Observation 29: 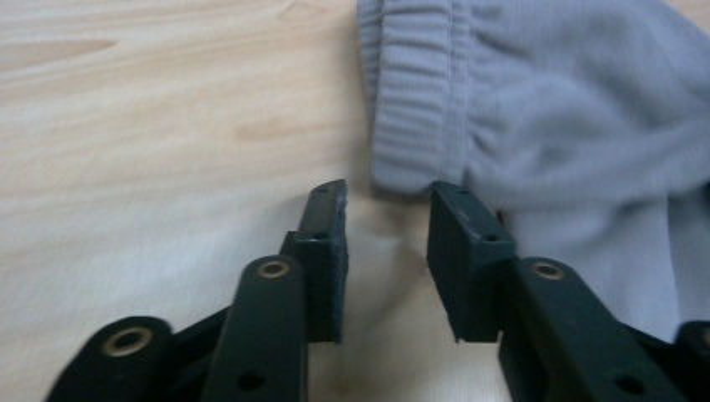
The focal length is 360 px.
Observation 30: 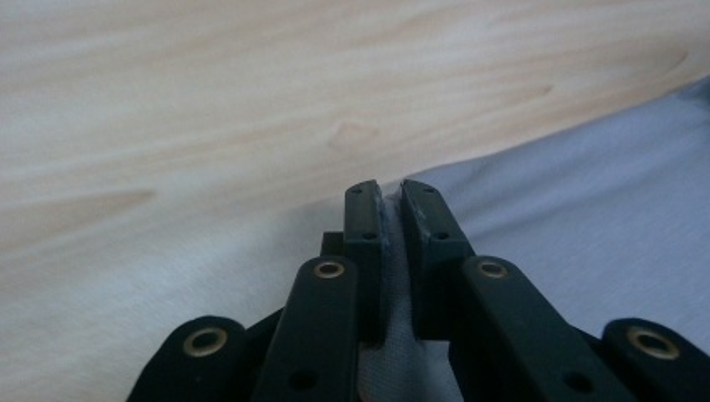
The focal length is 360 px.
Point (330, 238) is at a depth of 9 cm.
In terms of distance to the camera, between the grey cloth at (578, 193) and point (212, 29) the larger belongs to point (212, 29).
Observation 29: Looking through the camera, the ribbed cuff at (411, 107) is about 11 cm away.
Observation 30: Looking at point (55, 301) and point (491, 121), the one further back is point (491, 121).
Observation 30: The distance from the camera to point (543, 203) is 13 cm.
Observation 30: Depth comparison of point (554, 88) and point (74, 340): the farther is point (554, 88).
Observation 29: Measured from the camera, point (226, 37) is 15 cm away.
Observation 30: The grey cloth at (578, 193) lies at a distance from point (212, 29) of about 17 cm.
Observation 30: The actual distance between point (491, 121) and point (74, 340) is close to 17 cm.
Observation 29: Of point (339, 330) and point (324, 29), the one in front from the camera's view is point (339, 330).
